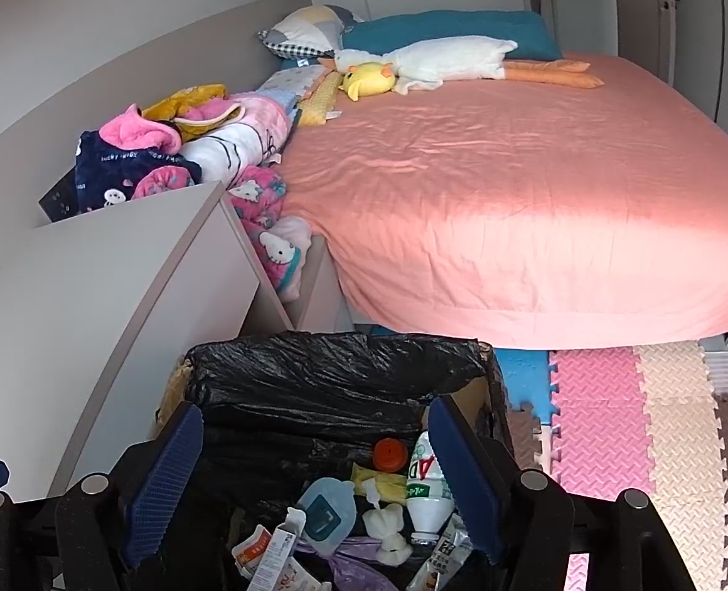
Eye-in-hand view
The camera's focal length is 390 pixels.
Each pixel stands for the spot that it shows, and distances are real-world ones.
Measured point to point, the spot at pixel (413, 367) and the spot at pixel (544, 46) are 1.738m apart.
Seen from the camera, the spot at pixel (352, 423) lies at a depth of 0.440m.
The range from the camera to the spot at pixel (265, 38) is 1.505m.
